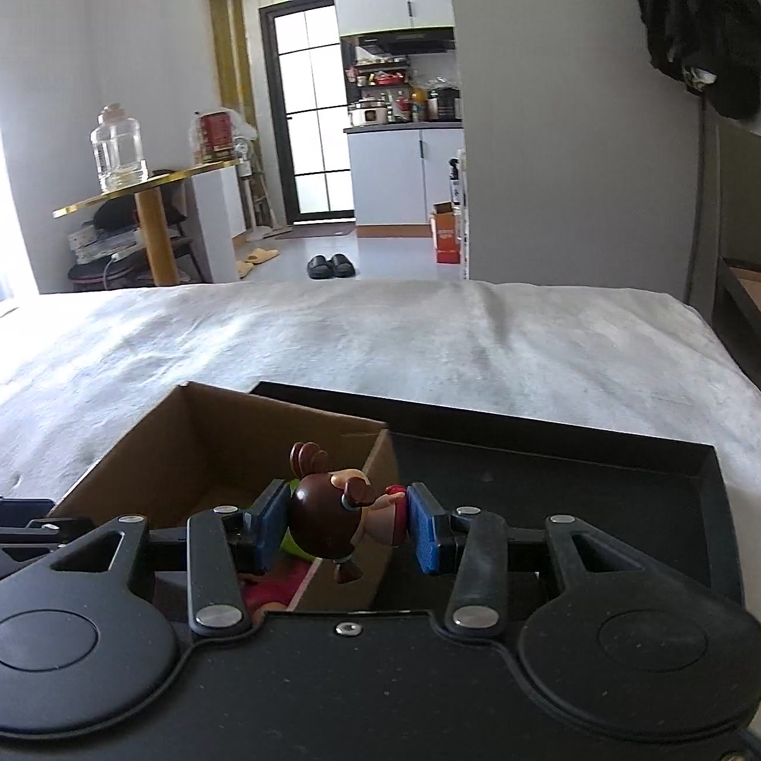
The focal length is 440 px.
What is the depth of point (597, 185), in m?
1.209
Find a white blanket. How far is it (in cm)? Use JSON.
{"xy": [26, 397], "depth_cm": 51.7}
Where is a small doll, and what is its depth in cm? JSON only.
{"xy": [338, 508], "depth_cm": 11.7}
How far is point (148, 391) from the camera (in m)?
0.482
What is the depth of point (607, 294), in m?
0.570
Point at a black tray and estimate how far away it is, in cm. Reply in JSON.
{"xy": [650, 492], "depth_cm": 26.6}
